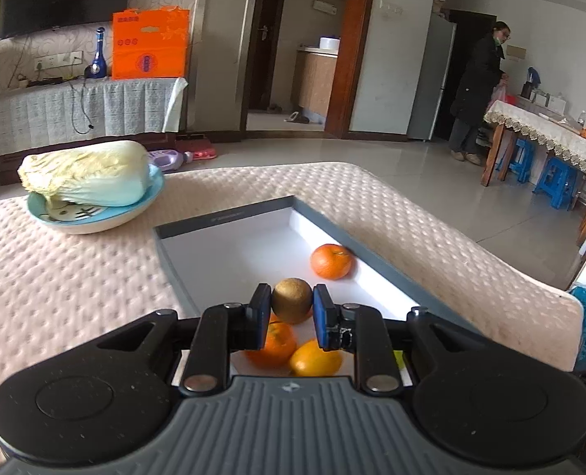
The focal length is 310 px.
The distance from the camera to point <407, 290> is 1 foot.
Measured from the camera, the farther of the shallow grey tray at <227, 219> and point <460, 43> is point <460, 43>.
Of point <159, 49> and point <321, 47>, the shallower in depth is point <159, 49>.
Looking at point <270, 57> and point <72, 58>, what sits nearer the lens is point <72, 58>.
Point <128, 177> appears at a camera distance of 1 foot.
